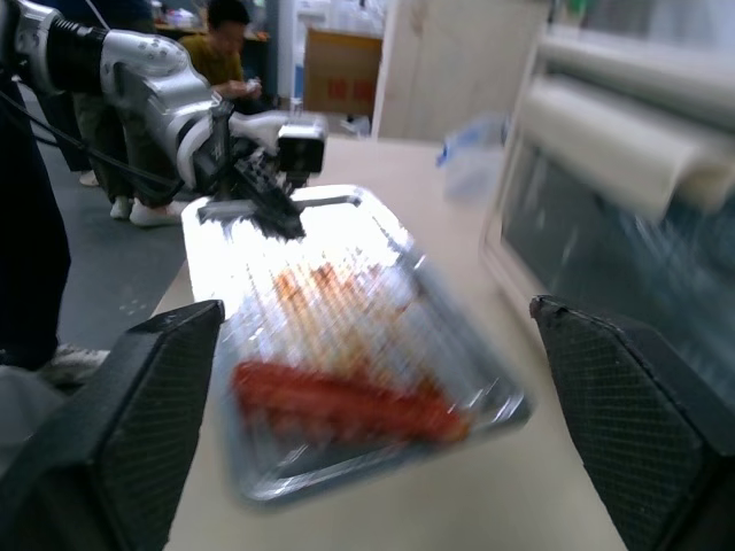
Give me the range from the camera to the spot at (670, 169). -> Approx. 183 mm.
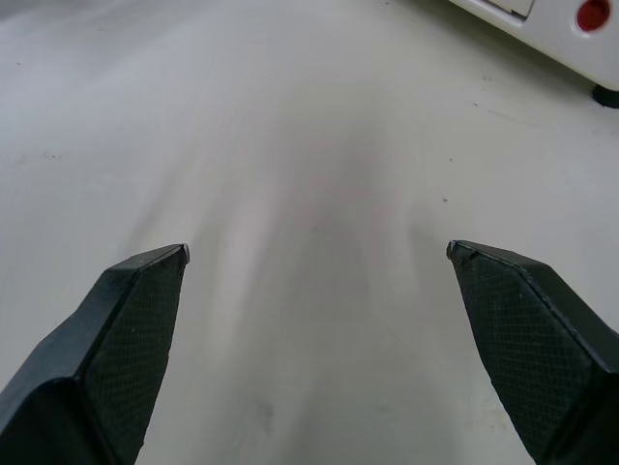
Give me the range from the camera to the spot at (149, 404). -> Approx. 75 mm.
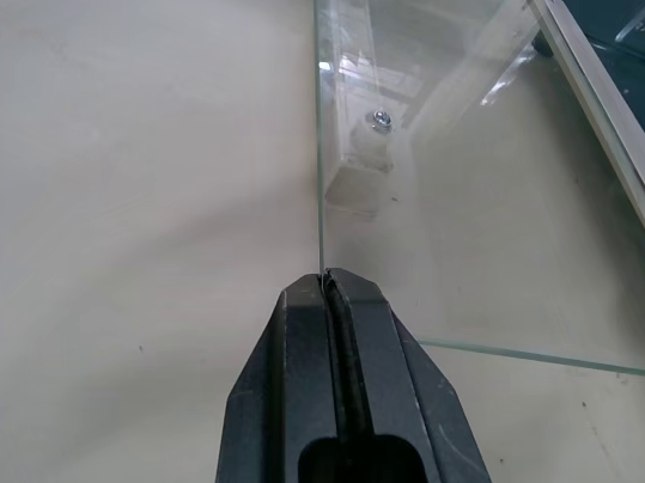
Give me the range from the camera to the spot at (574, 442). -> Approx. 154 mm.
